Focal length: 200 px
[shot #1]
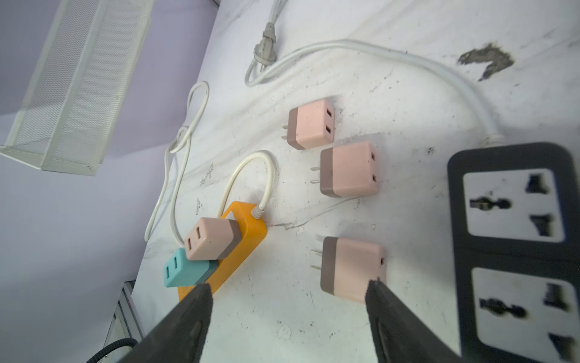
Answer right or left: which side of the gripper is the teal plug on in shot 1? left
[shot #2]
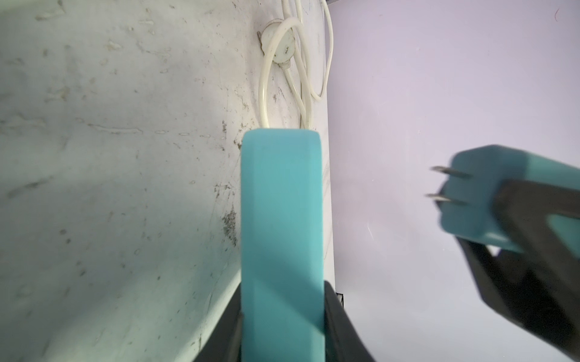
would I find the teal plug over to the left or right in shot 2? right
